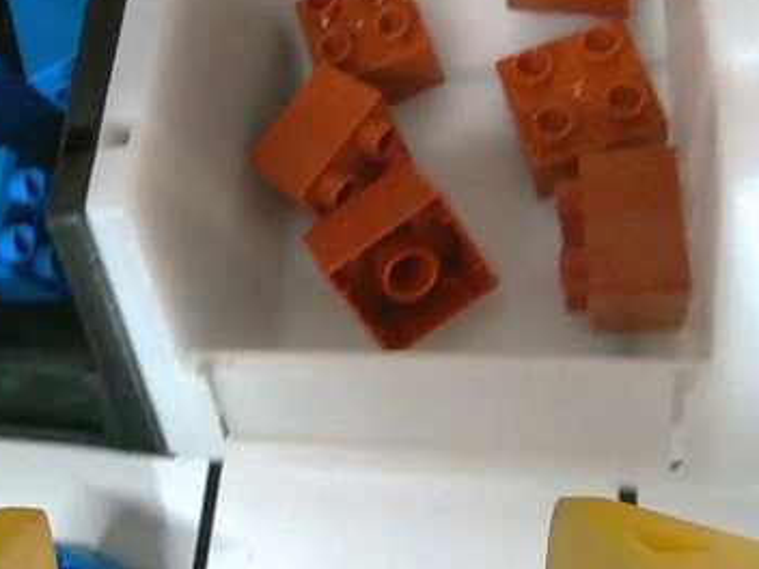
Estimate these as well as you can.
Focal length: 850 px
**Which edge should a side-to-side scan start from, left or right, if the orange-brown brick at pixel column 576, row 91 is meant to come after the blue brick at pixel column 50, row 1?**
left

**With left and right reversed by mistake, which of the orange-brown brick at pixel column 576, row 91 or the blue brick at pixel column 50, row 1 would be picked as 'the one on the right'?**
the blue brick

